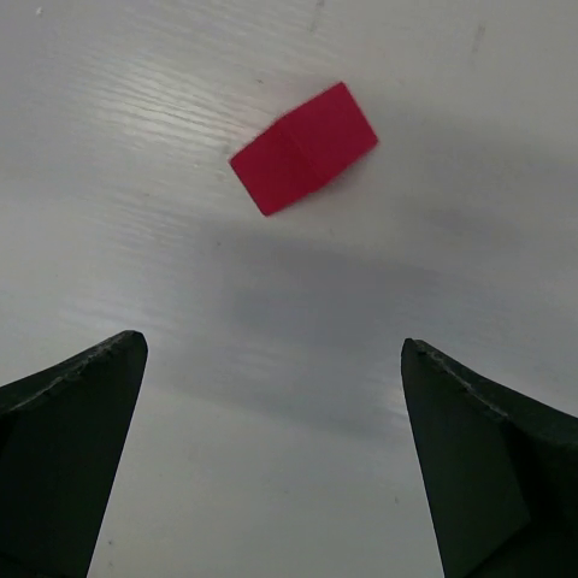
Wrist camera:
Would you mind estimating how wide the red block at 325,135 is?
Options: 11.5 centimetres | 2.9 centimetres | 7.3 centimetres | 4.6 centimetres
2.9 centimetres
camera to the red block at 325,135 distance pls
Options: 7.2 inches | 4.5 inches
7.2 inches
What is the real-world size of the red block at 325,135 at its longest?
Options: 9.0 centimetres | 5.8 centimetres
5.8 centimetres
